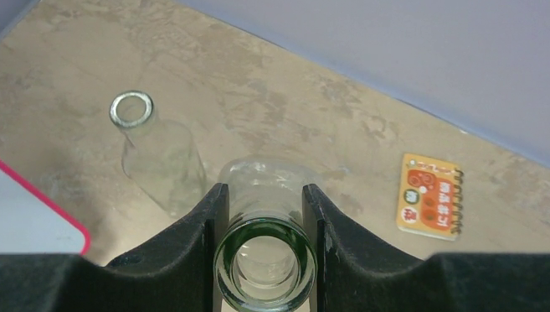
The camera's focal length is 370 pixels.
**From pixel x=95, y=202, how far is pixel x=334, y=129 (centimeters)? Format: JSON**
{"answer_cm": 34.2}

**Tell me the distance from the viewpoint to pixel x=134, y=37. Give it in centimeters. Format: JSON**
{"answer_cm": 56.8}

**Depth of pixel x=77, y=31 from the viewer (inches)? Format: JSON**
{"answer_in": 22.3}

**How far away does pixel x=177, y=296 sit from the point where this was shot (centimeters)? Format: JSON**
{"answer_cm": 6.6}

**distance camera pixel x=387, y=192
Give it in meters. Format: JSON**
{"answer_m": 0.503}

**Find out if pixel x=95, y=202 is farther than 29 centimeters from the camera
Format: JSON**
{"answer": true}

